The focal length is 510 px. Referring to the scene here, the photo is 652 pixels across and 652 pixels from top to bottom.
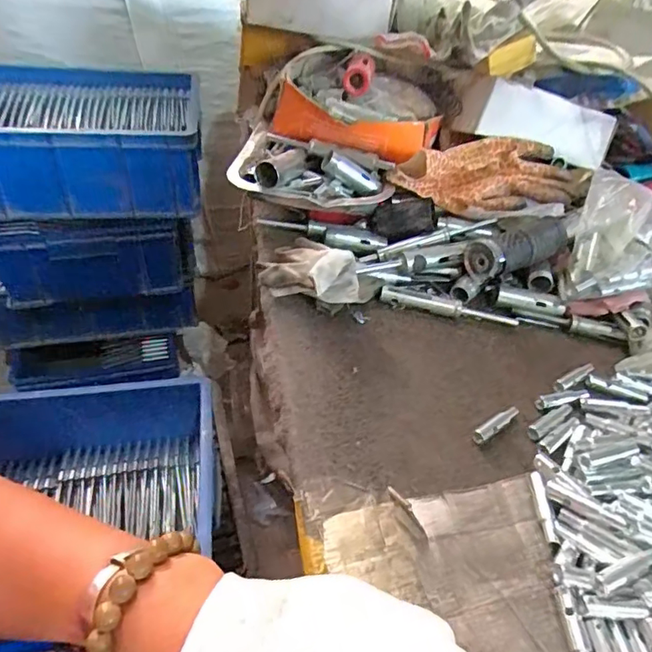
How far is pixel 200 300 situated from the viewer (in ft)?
4.80

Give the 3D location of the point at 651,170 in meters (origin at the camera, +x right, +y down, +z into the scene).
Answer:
(0.394, -0.189, 0.616)

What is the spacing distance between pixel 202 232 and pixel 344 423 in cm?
104.3

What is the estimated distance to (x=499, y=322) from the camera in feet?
1.66

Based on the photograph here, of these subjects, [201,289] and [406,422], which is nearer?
[406,422]

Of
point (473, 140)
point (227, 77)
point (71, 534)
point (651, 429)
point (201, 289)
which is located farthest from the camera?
point (201, 289)

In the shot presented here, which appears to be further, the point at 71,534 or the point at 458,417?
the point at 458,417

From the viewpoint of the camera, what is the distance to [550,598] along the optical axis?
318 mm

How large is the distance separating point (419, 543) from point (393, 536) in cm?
1.7

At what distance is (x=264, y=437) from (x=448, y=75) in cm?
64.6

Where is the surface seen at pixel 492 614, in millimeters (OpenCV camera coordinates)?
(100, 174, 307)

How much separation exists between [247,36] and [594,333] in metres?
0.54

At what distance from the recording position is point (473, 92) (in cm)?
59.3

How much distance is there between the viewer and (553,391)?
1.461 feet

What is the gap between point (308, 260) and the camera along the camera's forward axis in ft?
1.57

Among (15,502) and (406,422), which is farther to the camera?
(406,422)

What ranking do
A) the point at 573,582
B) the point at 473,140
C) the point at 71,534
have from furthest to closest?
the point at 473,140 > the point at 573,582 > the point at 71,534

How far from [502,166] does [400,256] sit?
18.4cm

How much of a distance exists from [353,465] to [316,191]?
31.2cm

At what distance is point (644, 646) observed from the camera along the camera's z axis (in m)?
0.29

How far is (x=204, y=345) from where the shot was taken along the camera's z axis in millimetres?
1084

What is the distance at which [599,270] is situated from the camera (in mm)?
516

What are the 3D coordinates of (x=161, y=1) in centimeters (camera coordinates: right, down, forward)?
(-31.5, -62.1, 97.5)
